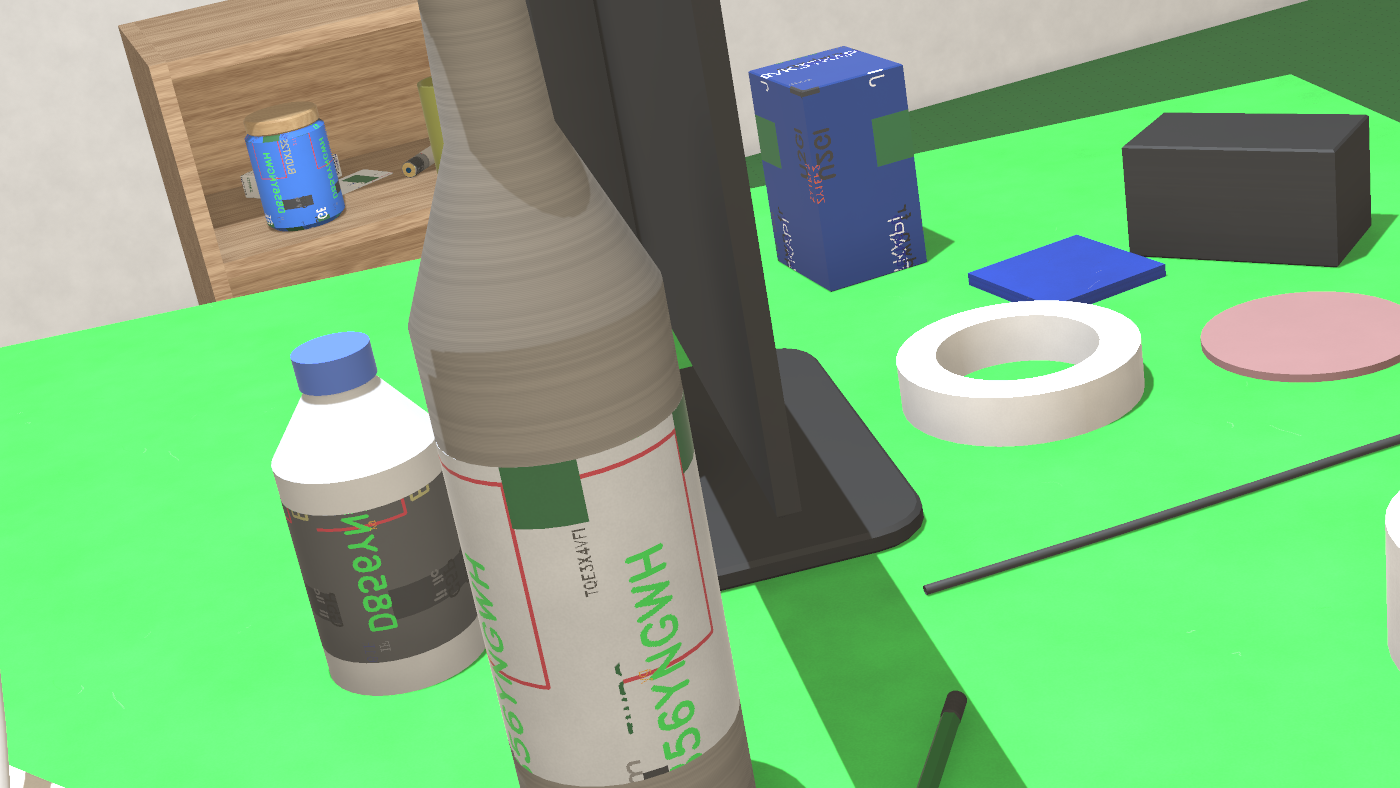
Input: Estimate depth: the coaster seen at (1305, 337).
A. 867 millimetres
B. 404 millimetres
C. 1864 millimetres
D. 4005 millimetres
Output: A
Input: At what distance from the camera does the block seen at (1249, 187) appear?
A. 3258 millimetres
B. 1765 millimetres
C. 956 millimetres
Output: C
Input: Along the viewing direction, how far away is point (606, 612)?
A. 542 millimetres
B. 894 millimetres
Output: A
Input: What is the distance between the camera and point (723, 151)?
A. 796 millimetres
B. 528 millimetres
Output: B
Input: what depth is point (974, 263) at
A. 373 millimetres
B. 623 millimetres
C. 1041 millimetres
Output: C
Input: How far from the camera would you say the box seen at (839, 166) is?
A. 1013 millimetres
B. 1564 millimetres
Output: A
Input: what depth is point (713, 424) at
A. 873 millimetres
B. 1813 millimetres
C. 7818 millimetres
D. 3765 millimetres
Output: A
